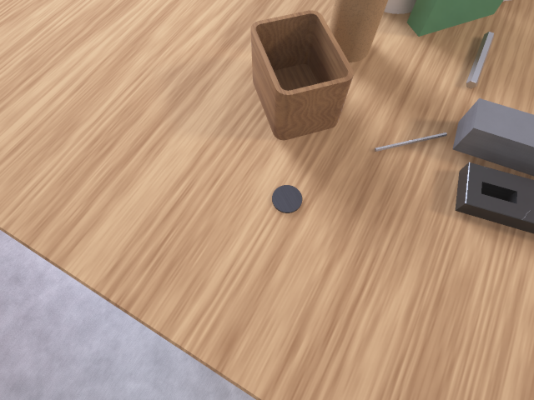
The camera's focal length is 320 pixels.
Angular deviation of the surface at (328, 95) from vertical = 0°
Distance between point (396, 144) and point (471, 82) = 10.5 cm
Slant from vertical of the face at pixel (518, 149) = 0°
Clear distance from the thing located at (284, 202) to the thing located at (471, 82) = 19.9 cm
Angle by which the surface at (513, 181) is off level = 0°
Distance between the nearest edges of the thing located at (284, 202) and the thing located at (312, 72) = 4.5 cm
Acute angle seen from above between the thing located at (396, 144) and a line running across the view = 14°
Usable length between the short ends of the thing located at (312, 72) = 7.3 cm
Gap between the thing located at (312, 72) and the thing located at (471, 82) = 13.1 cm
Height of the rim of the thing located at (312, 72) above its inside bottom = 5.3 cm
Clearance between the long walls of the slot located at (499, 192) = 1.1 cm
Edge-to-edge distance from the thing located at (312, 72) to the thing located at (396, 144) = 4.0 cm
